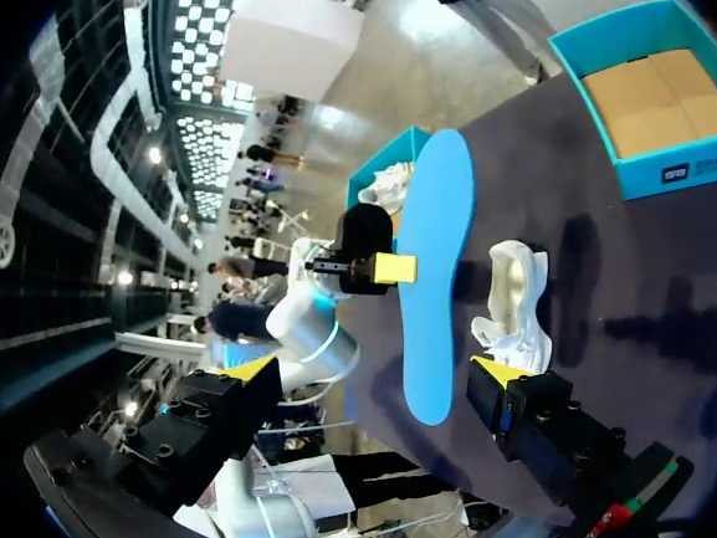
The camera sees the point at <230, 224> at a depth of 6.6 meters.
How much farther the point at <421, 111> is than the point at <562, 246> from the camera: 1.7 meters.
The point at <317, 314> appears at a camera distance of 0.4 meters.
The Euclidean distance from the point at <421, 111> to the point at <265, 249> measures 4.2 meters.
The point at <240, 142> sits 6.3 meters from the camera.
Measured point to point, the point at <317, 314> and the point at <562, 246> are 0.5 meters apart.
